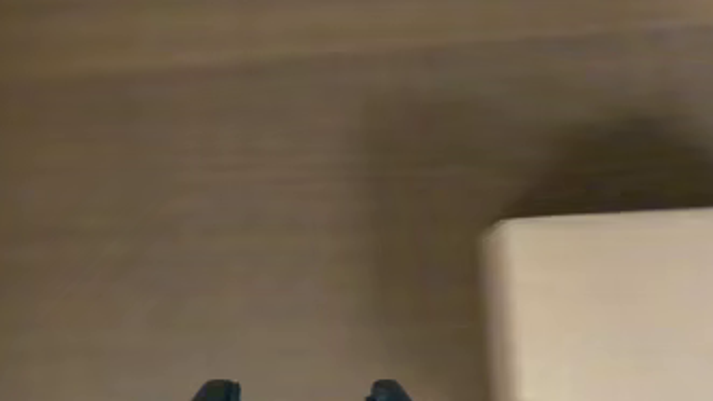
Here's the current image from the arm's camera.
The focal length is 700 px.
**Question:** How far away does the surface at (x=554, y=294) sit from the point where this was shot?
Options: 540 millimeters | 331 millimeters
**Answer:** 331 millimeters

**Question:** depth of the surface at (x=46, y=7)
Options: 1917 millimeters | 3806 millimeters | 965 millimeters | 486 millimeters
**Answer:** 486 millimeters

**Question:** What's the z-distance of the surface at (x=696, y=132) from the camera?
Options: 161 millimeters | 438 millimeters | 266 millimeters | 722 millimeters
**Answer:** 438 millimeters

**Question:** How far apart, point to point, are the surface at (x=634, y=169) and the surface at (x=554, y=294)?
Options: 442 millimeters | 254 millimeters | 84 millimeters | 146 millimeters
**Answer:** 146 millimeters

